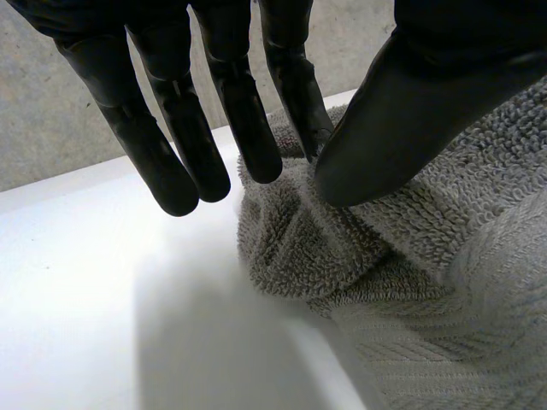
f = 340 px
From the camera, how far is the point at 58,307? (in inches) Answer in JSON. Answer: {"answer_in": 8.4}
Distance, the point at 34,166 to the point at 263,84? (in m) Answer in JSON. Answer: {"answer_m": 0.439}
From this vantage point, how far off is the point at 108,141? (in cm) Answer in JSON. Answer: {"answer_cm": 60.0}
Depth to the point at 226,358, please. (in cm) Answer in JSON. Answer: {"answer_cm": 14.9}
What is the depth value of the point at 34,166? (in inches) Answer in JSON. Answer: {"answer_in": 22.5}
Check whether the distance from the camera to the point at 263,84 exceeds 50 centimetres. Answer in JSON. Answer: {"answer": true}
